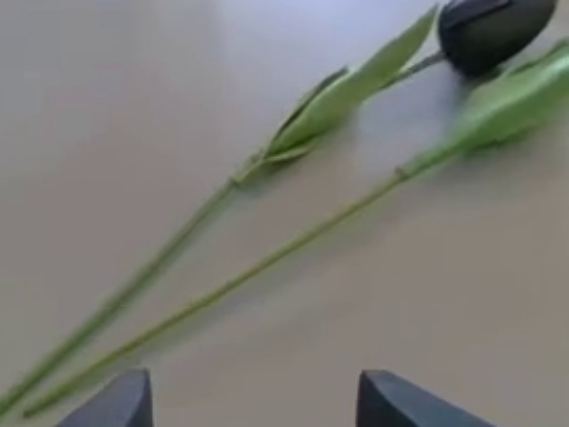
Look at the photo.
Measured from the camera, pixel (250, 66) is 365 millimetres away.
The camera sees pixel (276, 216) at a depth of 283 millimetres.
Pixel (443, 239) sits 259 millimetres from the camera.
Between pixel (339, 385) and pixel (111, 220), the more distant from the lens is pixel (111, 220).
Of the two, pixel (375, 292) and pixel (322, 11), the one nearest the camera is pixel (375, 292).
